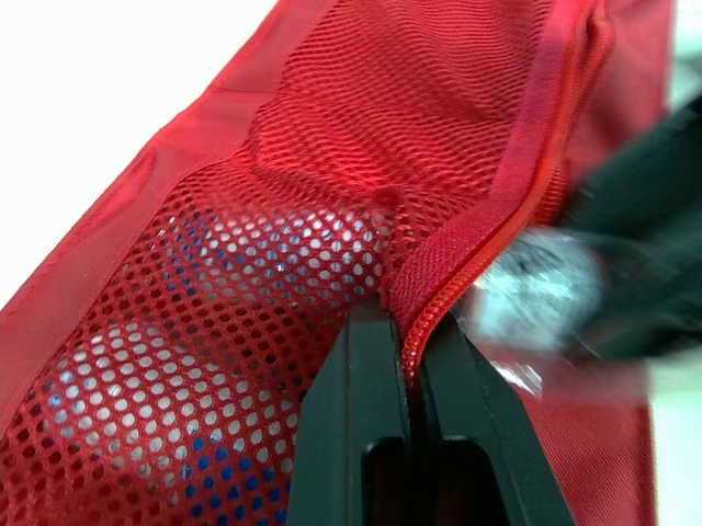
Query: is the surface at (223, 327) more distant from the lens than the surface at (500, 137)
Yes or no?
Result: No
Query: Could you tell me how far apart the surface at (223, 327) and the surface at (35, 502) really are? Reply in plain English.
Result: I get 4.7 centimeters.
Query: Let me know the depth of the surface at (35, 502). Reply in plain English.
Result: Around 8.2 centimeters.
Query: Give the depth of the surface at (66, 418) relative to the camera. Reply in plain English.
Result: Approximately 8.8 centimeters.
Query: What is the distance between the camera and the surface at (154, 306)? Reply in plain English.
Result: The camera is 10.4 centimeters from the surface at (154, 306).
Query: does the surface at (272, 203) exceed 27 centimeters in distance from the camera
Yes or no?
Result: No
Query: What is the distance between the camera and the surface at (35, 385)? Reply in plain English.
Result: 9.3 centimeters or so.
